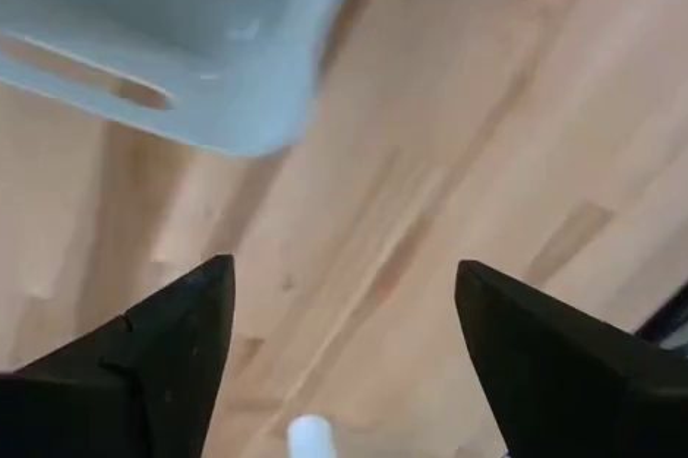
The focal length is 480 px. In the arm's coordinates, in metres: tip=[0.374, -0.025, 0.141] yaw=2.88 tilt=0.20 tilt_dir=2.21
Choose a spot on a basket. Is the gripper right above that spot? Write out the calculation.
Basket: at (204, 44)
Where the gripper would land: (286, 113)
Offset right in the image ≈ -0.035 m
Offset up in the image ≈ 0.035 m
Image right, in the arm's axes = (cos(yaw), sin(yaw)) = (cos(2.88), sin(2.88)) = (-0.966, 0.259)
Image up, in the arm's axes = (-sin(yaw), cos(yaw)) = (-0.259, -0.966)
Move = offset right × image right + offset up × image up = -0.035 × (-0.966, 0.259) + 0.035 × (-0.259, -0.966) = (0.025, -0.043) m
New position = tip + move = (0.374, -0.025) + (0.025, -0.043) = (0.399, -0.068) m
Distance to move = √(0.025² + (-0.043)²) = 0.050 m
Lined up (within 0.02 m)? 0.050 ≥ 0.02, so no
